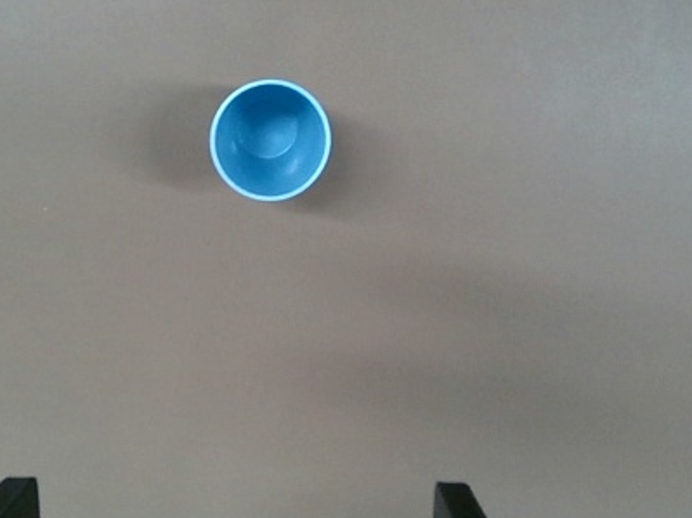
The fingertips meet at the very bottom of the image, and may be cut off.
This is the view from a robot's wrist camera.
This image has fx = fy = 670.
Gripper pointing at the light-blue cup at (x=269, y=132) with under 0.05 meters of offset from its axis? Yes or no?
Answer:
no
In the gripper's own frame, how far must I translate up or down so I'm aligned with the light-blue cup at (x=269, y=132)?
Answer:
0.111 meters up
